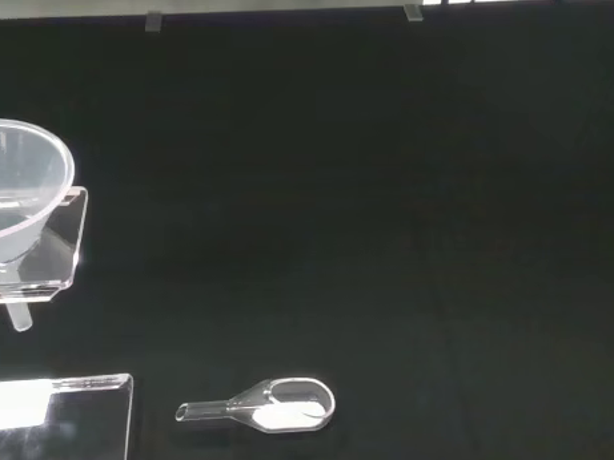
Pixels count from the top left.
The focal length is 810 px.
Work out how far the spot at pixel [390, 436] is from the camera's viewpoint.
546 mm
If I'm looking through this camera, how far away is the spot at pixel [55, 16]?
1001 mm
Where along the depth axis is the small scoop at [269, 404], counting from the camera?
554 mm
